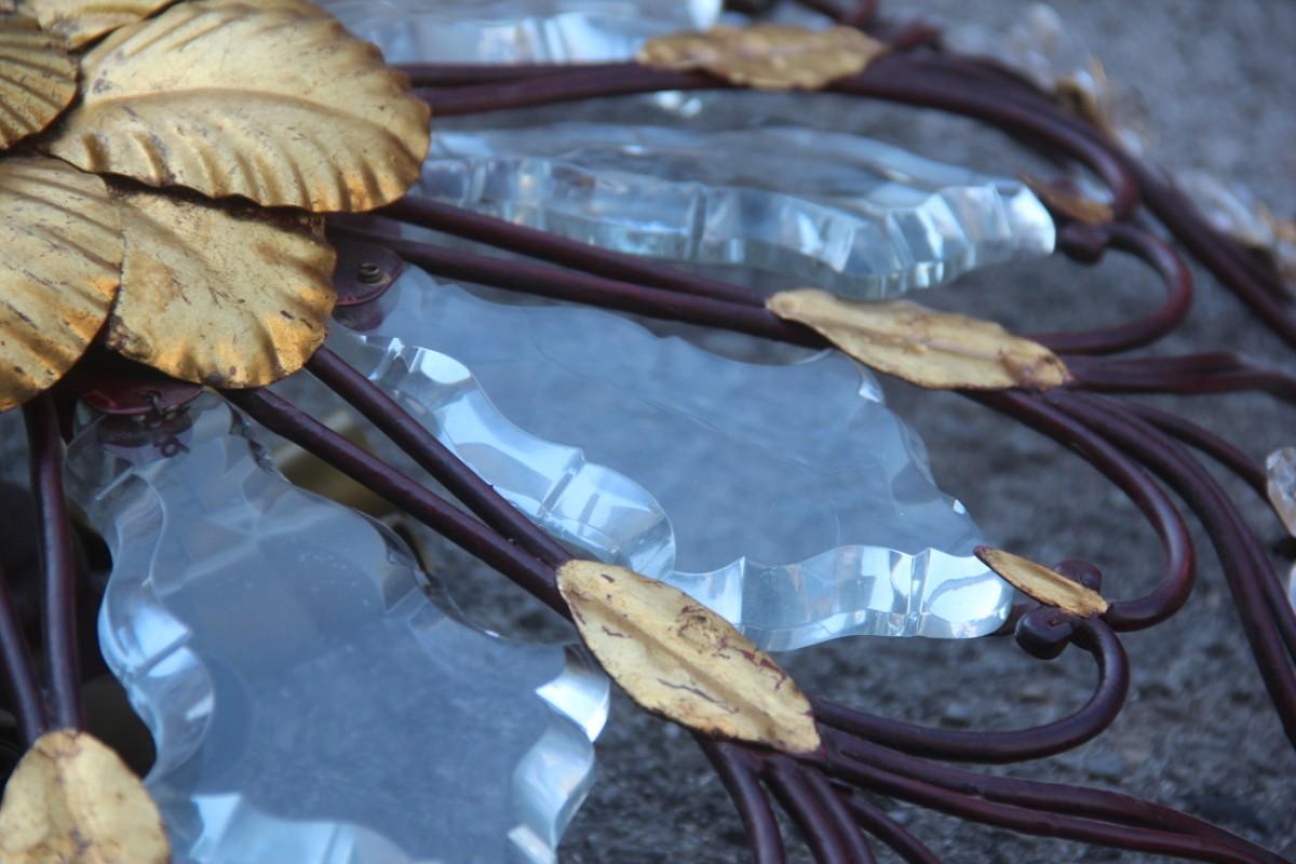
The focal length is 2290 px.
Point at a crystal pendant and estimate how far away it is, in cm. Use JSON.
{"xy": [687, 466], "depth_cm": 26.2}
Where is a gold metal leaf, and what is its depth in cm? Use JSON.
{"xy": [925, 342], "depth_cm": 28.6}
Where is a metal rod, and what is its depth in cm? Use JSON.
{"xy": [56, 565], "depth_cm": 24.1}
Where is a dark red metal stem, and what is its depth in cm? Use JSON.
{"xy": [559, 251], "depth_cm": 28.6}
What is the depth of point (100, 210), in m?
0.26
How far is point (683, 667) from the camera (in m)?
0.24
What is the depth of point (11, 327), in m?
0.25
